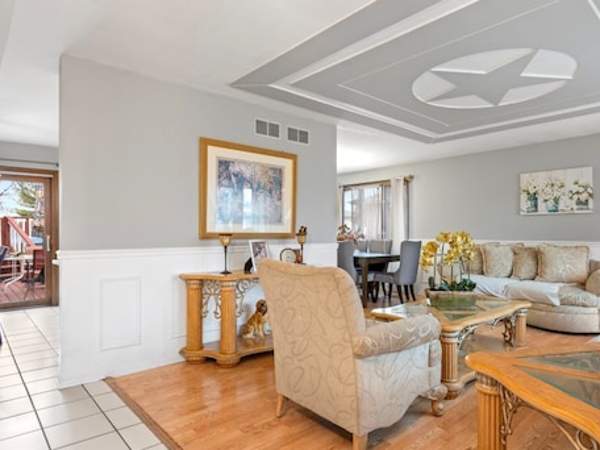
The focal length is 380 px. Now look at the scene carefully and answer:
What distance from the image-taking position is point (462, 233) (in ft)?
9.97

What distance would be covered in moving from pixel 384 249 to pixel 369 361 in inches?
210

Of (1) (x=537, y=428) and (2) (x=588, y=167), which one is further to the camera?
(2) (x=588, y=167)

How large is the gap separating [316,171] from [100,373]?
110 inches

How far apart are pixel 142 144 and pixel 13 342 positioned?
262 centimetres

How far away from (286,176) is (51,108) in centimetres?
258

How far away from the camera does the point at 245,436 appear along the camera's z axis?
2.17 meters

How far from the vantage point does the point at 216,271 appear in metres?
3.73

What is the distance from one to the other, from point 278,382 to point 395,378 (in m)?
0.76

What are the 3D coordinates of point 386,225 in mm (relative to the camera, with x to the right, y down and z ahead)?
(1709, 15, 7338)

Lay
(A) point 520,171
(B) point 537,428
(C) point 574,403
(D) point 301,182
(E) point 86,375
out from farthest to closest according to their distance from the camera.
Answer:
(A) point 520,171 → (D) point 301,182 → (E) point 86,375 → (B) point 537,428 → (C) point 574,403

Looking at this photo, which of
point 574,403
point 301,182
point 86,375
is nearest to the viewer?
point 574,403

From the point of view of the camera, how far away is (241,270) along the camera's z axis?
3799 mm

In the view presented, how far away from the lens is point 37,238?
256 inches

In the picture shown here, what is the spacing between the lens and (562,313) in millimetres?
3996

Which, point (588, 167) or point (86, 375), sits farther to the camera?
point (588, 167)

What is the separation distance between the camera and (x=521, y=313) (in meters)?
3.09

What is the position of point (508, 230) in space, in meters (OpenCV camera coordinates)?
(3.16, 0.09, 5.50)

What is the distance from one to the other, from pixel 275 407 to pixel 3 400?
1864 mm

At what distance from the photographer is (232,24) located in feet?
8.10

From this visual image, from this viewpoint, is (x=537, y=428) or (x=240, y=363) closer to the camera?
(x=537, y=428)

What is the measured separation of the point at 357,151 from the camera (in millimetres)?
6098

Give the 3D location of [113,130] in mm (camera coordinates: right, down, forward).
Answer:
(-1465, -748, 3196)
